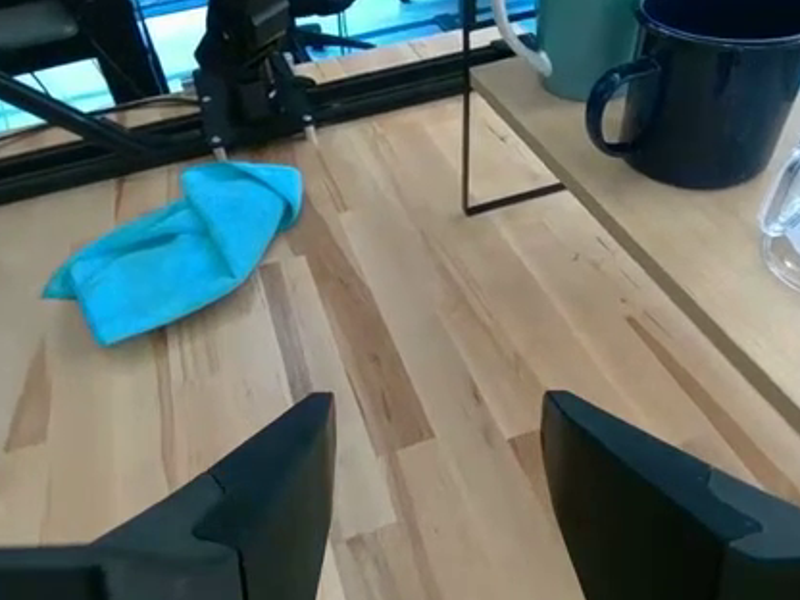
<question>Give the two-axis move, ignoring depth, that centers the gripper on the handle at x=641, y=68.</question>
<answer>right 127 millimetres; up 60 millimetres</answer>
<question>From the wrist camera view, is the black mug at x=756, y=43 on the gripper's left side?</question>
<answer>no</answer>
<question>How far in the gripper's pointing direction does the black mug lie beyond the fingertips?</question>
<answer>232 millimetres</answer>
<question>In the hand cam, gripper up or down to aim squarely at the black mug?</question>
<answer>up</answer>
<question>Going 100 millimetres along the direction the fingers point: short of the handle at x=641, y=68 still?</question>
<answer>yes</answer>
